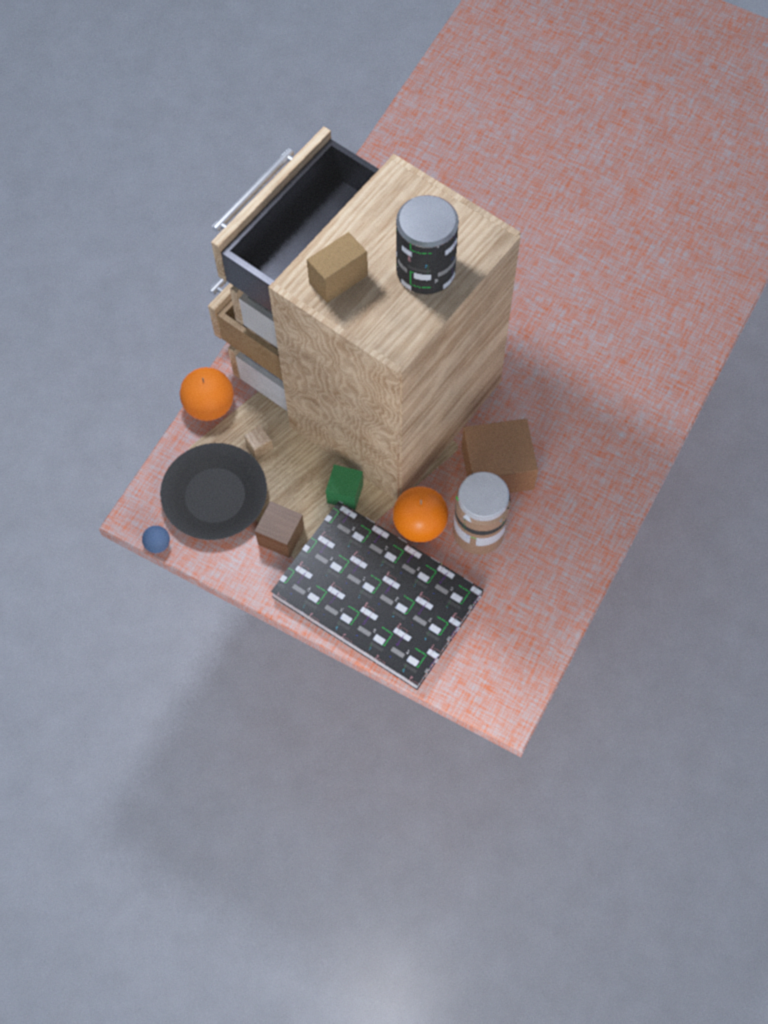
Q: What's the camera depth reading for the ball at [155, 539] (cm)?
A: ~197 cm.
Q: From the camera, how far is the spot at pixel [652, 989] (cm)?
A: ~239 cm.
Q: Who is nearer to the camera, the spot at pixel [675, 758] or the block at [344, 486]?
A: The block at [344, 486].
Q: depth from camera for the cube at [279, 529]
In cm, please.
A: ~196 cm.
Q: Which is farther from the spot the photo was taken from, the jar at [481, 513] or the spot at pixel [179, 677]?
A: The spot at pixel [179, 677].
Q: From the camera, how far is the spot at pixel [629, 464] (cm)?
A: ~206 cm.
Q: From this vantage point, how far off is the spot at pixel [323, 430] (cm)?
A: ~200 cm.
